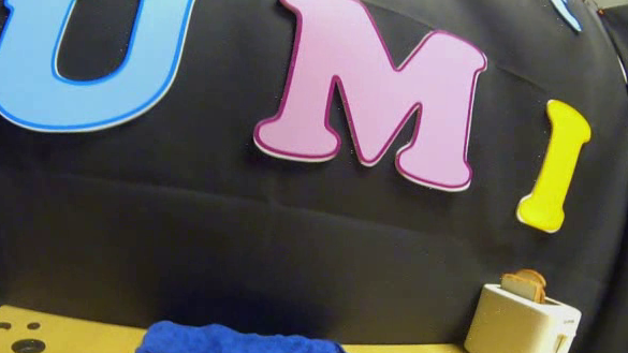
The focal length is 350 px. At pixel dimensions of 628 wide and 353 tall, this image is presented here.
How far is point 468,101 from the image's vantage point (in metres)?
0.530

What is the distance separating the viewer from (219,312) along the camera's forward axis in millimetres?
462

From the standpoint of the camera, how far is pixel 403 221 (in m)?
0.512

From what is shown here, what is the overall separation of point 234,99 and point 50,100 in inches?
9.54

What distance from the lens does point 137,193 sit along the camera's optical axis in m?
0.406

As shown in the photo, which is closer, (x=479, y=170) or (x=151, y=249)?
(x=151, y=249)

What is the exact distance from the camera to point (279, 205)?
458 millimetres

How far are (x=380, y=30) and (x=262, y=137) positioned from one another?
0.904 feet

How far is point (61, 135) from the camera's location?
359 millimetres

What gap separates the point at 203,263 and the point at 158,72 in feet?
1.004

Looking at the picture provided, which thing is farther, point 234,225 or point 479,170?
point 479,170

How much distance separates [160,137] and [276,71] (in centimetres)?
18.3

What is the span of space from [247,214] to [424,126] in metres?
0.306

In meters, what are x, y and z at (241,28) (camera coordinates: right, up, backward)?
(-0.085, 0.240, -0.430)

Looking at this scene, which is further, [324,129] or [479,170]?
[479,170]

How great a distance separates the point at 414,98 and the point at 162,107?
0.357 metres

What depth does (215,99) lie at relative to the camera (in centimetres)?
42.5

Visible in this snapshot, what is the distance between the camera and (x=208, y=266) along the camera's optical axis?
0.446 metres

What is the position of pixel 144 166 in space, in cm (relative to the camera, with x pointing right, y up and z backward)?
(-21.5, 2.3, -40.4)

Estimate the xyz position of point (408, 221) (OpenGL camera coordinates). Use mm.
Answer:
(148, -72, -515)

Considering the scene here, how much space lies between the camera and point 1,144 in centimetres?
32.9
